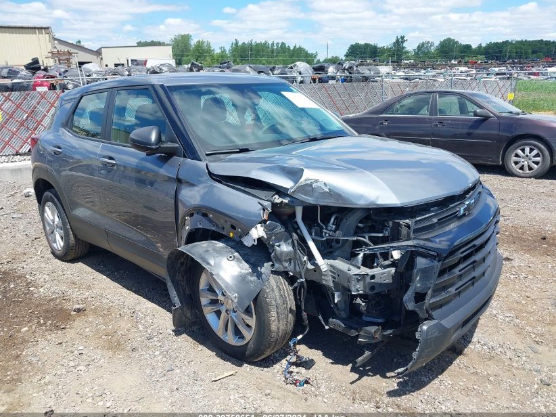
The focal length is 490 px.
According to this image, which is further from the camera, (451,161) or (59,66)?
(59,66)

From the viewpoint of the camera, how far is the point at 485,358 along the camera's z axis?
3392mm

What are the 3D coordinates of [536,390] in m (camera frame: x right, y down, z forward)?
(1.61, 1.14, 3.04)

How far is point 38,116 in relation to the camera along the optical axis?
12.3 m

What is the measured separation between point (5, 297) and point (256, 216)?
3.03m

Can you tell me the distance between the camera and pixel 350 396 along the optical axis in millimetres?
2986

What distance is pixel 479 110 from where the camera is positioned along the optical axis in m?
9.25

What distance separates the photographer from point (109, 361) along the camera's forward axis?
3.46m

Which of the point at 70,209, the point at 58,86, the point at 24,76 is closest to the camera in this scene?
the point at 70,209

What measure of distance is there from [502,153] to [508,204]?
2.33 meters

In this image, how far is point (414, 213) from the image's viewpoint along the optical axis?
285cm

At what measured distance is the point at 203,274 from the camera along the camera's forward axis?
3.31 metres

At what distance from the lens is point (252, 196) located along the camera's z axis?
9.86 feet

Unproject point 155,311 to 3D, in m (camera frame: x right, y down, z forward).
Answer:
(-1.05, 0.89, 4.17)

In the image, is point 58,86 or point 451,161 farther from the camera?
point 58,86

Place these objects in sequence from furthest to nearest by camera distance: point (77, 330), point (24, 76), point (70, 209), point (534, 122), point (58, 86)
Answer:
point (24, 76) > point (58, 86) > point (534, 122) > point (70, 209) > point (77, 330)

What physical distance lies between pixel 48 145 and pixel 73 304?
5.65 feet

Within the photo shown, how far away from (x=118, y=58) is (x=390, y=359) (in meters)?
53.6

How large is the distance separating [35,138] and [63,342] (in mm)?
2644

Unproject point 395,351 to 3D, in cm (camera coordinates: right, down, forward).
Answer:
(81, 99, 336)

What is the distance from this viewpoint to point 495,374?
3210 mm

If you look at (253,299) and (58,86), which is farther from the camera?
(58,86)

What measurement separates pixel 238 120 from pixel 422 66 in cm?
3847
